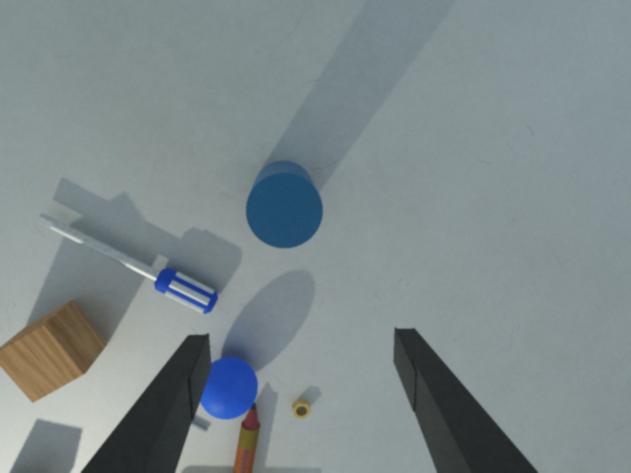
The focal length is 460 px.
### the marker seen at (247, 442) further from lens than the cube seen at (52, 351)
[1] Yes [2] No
1

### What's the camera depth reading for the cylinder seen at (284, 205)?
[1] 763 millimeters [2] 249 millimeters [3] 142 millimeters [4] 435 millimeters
2

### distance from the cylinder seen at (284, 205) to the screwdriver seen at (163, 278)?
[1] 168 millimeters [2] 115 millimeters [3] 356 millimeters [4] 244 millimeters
2

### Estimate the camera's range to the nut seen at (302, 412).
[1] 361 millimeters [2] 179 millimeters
1

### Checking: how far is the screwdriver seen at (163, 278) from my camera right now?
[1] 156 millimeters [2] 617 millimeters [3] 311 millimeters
3

